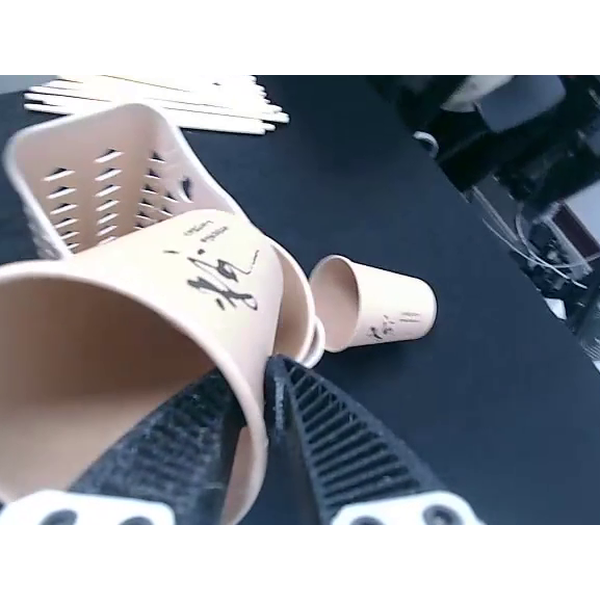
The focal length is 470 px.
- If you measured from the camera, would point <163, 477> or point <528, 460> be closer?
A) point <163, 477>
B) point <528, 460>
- A) point <163, 477>
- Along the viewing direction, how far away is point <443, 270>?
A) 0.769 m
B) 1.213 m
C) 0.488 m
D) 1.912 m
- C) 0.488 m
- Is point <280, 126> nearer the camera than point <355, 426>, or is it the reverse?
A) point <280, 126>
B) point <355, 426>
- B) point <355, 426>
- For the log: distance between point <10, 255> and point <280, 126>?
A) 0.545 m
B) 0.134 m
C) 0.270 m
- C) 0.270 m
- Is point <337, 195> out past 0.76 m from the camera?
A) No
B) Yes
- A) No
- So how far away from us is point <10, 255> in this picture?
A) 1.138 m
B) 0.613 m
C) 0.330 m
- C) 0.330 m
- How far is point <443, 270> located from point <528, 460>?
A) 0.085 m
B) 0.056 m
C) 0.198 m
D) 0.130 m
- C) 0.198 m
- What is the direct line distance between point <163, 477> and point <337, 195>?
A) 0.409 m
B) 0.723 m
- A) 0.409 m
